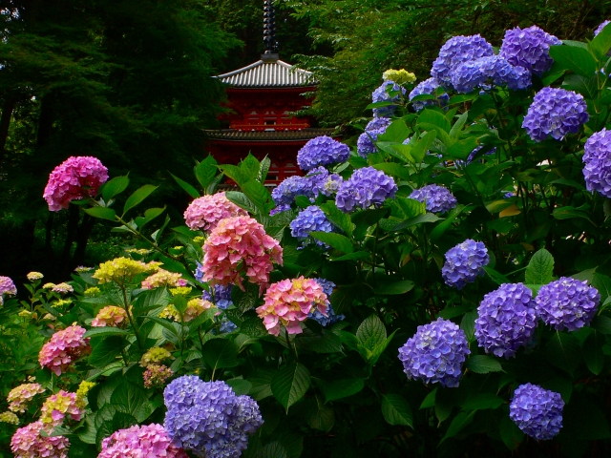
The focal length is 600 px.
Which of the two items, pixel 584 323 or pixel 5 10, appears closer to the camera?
pixel 584 323

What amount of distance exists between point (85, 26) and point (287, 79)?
305 inches

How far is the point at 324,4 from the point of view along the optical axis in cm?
1005

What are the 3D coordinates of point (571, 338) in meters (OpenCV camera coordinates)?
(0.38, 0.16, 0.87)

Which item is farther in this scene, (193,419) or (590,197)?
(590,197)

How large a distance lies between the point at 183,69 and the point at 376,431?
344 inches

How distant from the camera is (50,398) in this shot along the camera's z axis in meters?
1.12

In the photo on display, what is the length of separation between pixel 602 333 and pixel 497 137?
47cm

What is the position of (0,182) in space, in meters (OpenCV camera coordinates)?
(-3.72, -0.56, 7.32)

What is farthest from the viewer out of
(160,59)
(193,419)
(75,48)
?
(160,59)

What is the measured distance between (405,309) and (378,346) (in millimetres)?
310

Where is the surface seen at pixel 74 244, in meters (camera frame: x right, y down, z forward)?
(-4.49, 0.31, 11.69)

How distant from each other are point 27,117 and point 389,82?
31.3ft

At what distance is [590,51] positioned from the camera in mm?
1104

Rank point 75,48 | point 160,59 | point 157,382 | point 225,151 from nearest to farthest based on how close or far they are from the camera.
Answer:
point 157,382 < point 75,48 < point 160,59 < point 225,151

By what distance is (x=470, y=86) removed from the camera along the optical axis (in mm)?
1154

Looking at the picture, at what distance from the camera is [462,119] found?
124cm

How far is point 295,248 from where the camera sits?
110cm

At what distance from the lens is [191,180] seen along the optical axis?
355 inches

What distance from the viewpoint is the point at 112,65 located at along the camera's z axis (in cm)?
752

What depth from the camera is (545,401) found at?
2.69 ft

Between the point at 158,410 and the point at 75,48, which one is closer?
the point at 158,410

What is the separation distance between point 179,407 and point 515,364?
0.50 m
